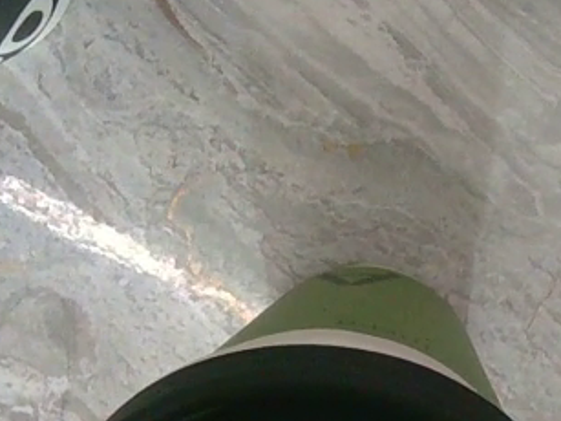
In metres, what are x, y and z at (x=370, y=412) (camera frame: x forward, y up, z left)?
(0.101, -0.029, -0.013)

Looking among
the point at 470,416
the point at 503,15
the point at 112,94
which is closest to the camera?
the point at 470,416

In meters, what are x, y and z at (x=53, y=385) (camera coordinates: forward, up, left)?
(0.241, -0.057, 0.072)

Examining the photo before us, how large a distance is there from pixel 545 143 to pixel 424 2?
52 millimetres

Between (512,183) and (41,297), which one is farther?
(41,297)

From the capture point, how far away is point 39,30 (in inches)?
7.91

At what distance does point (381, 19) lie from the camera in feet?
0.652

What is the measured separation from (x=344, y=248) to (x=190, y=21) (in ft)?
0.252

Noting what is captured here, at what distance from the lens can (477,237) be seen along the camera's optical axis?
0.675 feet

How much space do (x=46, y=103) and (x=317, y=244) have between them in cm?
8.7

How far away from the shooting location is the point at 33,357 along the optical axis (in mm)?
240

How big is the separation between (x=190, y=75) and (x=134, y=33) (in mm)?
19

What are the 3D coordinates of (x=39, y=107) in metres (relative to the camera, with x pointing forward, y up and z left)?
(0.222, 0.029, 0.068)

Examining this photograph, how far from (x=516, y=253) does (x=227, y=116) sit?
0.306 feet

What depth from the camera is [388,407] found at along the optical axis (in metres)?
0.100

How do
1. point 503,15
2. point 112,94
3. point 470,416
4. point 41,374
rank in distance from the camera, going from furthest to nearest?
point 41,374, point 112,94, point 503,15, point 470,416

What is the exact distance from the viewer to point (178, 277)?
22.5 cm

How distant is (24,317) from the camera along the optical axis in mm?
237

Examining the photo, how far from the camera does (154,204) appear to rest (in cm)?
22.2

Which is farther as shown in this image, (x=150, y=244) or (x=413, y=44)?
(x=150, y=244)

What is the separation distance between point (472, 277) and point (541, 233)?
0.024 meters

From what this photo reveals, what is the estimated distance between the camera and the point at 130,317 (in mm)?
231

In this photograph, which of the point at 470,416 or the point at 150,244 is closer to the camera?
the point at 470,416
